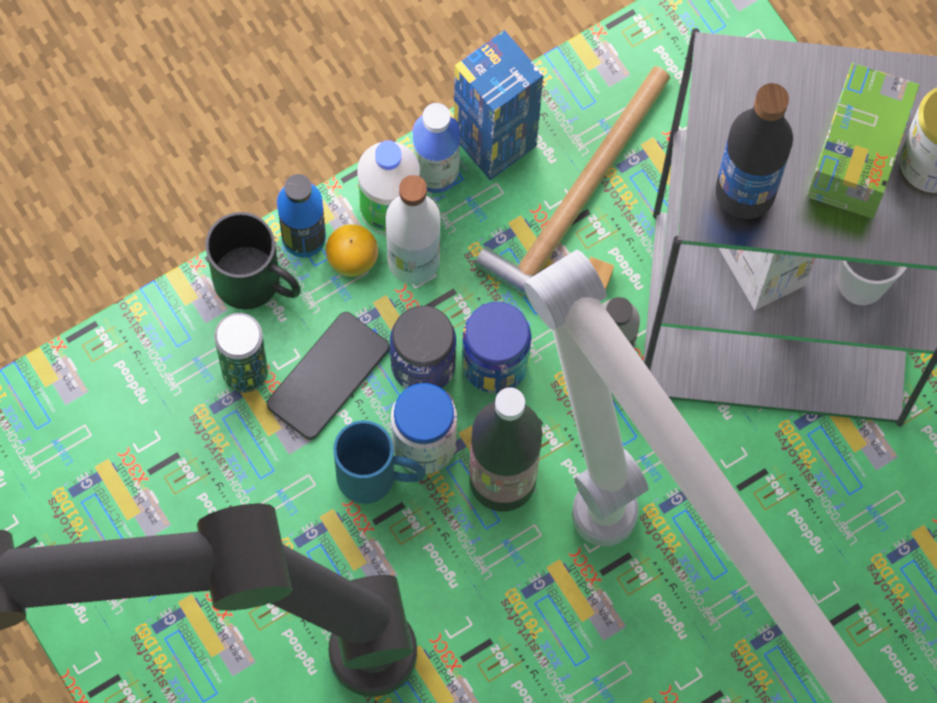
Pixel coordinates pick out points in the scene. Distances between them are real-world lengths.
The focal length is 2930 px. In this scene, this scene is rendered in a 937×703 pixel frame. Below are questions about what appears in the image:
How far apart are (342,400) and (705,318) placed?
1.533ft

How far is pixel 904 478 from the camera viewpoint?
130.61 inches

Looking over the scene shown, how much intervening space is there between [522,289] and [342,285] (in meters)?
0.208

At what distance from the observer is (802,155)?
2876 millimetres

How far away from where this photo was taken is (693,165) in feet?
9.418

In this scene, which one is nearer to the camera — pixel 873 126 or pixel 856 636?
pixel 873 126

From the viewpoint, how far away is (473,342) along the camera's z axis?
323.9 centimetres

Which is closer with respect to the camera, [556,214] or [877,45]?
[556,214]

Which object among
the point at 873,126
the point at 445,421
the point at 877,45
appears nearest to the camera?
the point at 873,126

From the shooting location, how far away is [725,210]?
2.856 meters

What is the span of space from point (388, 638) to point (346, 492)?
0.272 m

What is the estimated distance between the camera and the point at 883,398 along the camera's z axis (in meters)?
3.334

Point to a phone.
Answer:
(328, 375)

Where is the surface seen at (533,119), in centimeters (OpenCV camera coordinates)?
(7.4, -26.5, 333.9)

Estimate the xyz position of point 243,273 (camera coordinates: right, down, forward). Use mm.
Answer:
(-259, -90, 3377)

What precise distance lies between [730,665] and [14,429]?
0.850 m

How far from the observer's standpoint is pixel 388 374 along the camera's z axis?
3346mm

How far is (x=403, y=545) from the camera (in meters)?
3.285
